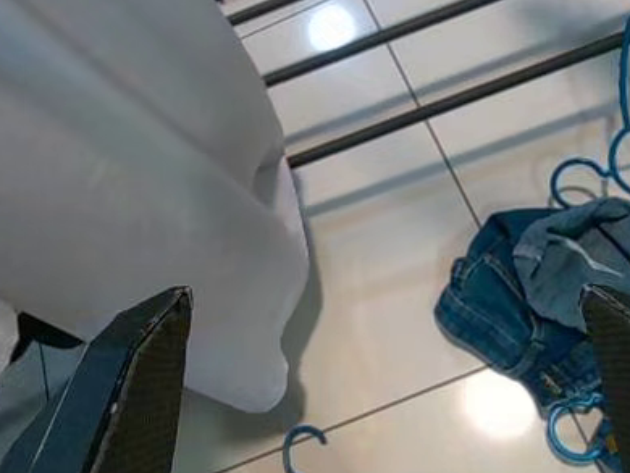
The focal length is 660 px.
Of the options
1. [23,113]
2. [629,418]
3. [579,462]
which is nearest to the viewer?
[629,418]

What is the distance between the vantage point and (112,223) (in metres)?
0.379

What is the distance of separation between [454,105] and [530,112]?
0.178 metres

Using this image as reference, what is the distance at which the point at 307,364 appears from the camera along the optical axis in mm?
777

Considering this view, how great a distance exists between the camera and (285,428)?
0.754 metres

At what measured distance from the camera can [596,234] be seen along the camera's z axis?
700 millimetres

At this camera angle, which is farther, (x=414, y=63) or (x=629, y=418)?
(x=414, y=63)

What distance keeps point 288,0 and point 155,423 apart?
32.35 inches

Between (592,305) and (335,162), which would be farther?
(335,162)

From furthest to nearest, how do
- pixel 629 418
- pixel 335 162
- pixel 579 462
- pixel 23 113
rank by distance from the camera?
pixel 335 162 > pixel 579 462 > pixel 23 113 > pixel 629 418

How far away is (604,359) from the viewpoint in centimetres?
10.2

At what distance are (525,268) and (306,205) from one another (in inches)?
11.85

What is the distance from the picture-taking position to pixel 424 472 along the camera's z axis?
2.277 ft

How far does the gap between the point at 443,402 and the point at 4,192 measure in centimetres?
53.4

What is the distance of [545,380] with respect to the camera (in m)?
0.676

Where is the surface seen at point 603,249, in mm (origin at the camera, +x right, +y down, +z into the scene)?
(313, 14, 690)

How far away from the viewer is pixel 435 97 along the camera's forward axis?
0.861m

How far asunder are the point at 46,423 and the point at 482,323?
65.7cm

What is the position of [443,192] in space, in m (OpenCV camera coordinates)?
(0.163, -0.055, 0.812)

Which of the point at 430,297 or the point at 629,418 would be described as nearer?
the point at 629,418

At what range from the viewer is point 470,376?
0.720 metres

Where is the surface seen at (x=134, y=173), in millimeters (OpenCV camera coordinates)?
(-105, -37, 384)

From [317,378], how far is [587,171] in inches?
15.90
